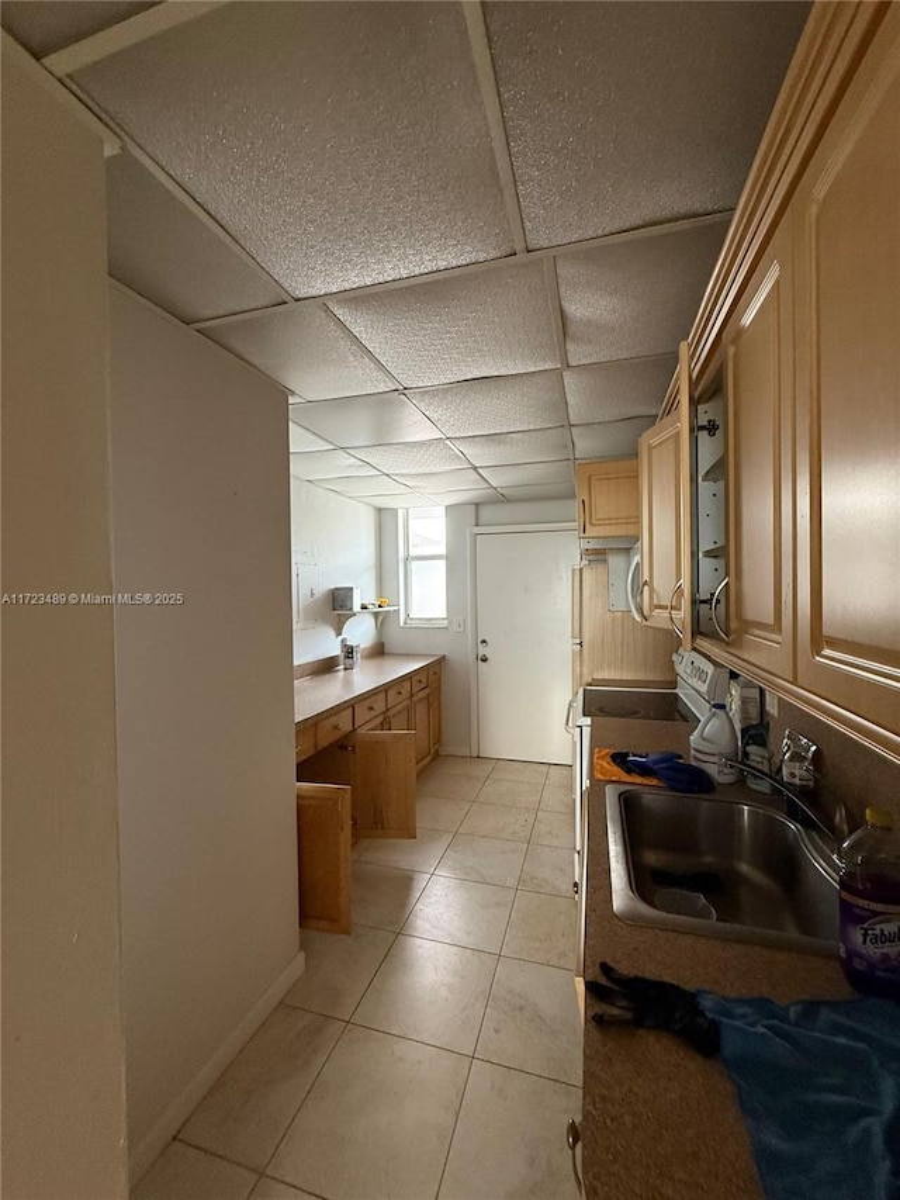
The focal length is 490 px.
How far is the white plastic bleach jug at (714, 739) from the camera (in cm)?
161.2
